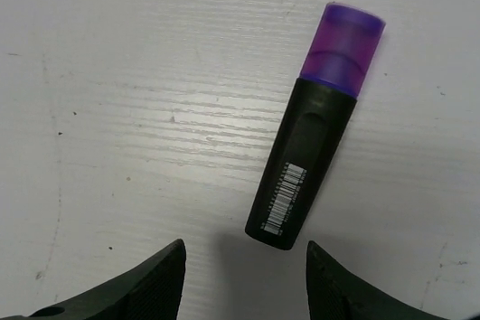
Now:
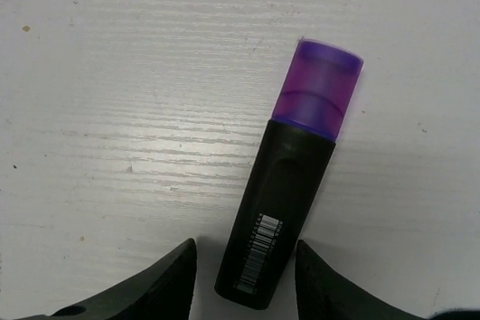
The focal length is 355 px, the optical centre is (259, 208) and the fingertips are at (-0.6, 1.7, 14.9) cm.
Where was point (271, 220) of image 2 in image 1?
[296, 168]
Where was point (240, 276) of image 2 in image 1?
[267, 218]
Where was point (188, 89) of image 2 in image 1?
[227, 48]
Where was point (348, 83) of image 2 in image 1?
[370, 44]
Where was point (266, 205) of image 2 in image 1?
[292, 155]
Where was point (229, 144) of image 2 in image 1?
[260, 99]
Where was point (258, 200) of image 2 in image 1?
[286, 150]
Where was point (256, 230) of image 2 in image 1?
[282, 177]
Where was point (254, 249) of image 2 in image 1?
[280, 195]
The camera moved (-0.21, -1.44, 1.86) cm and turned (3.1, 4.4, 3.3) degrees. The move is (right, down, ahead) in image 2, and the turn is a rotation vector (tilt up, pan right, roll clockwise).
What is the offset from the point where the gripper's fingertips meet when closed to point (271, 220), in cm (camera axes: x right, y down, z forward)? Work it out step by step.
In image 1: (296, 168)
Lens distortion: small
Corrected for the turn = (296, 168) rotated by (-3.1, -4.4, -3.3) degrees = (267, 186)
Disparity in y = 186 - 220 = -34 px
Pixels from centre = 186 - 208 = -22 px
Depth = (focal length · move down - pixels from centre · move ahead) / disparity = (355 · (-1.44) - (-22) · 1.86) / (-34) = (-511.2 - (-40.92)) / (-34) = -470.28 / (-34) = 13.8 cm
Right of the camera = (x - centre x) · depth / focal length = (271 - 259) · 13.8 / 355 = 0.5 cm
Down from the camera = (y - centre y) · depth / focal length = (220 - 208) · 13.8 / 355 = 0.5 cm
Offset = (right, down, depth) - fingertips = (0.5, 0.5, 13.8) - (-0.6, 1.7, 14.9) = (1.1, -1.2, -1.1) cm
Between the fingers? maybe
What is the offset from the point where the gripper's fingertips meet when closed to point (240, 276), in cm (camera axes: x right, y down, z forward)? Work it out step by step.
In image 1: (267, 218)
Lens distortion: small
Corrected for the turn = (267, 218) rotated by (-3.1, -4.4, -3.3) degrees = (241, 238)
Disparity in y = 238 - 276 = -38 px
Pixels from centre = 238 - 208 = 30 px
Depth = (focal length · move down - pixels from centre · move ahead) / disparity = (355 · (-1.44) - 30 · 1.86) / (-38) = (-511.2 - 55.8) / (-38) = -567 / (-38) = 14.9 cm
Right of the camera = (x - centre x) · depth / focal length = (240 - 259) · 14.9 / 355 = -0.8 cm
Down from the camera = (y - centre y) · depth / focal length = (276 - 208) · 14.9 / 355 = 2.9 cm
Offset = (right, down, depth) - fingertips = (-0.8, 2.9, 14.9) - (-0.6, 1.7, 14.9) = (-0.2, 1.2, 0.0) cm
Between the fingers? yes
